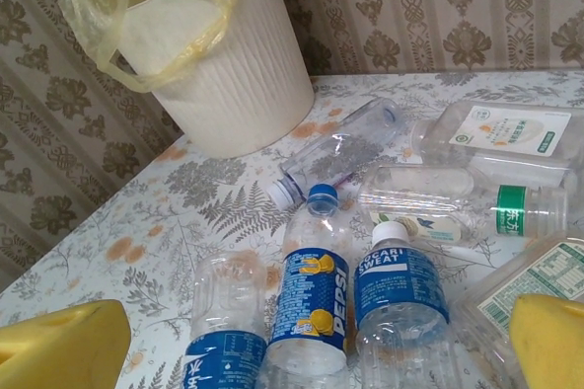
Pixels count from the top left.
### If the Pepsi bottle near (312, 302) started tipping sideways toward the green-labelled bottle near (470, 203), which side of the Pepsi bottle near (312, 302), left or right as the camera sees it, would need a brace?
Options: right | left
right

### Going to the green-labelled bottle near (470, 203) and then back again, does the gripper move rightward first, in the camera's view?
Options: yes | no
yes

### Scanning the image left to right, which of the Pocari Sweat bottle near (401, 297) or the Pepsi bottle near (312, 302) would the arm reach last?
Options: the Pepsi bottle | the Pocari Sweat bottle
the Pocari Sweat bottle

